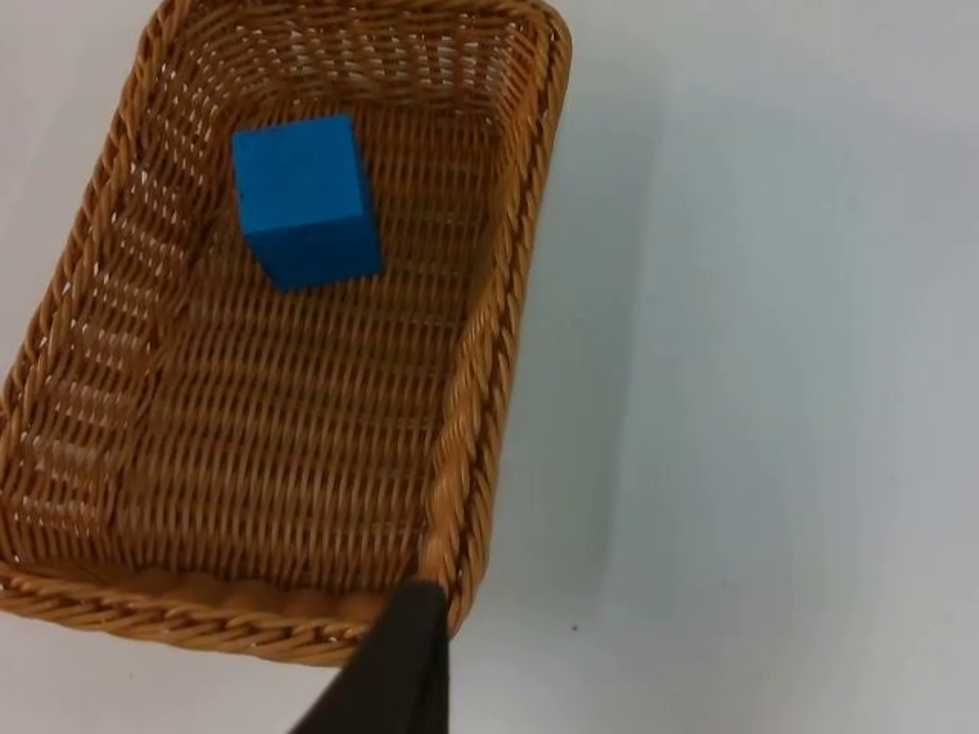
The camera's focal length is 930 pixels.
Measured across, the blue cube comes to 5.4 centimetres.
Going straight from the basket at (236, 457) to the blue cube at (303, 191) covers 11.5 centimetres.
The blue cube has a depth from the camera of 37.9 centimetres.
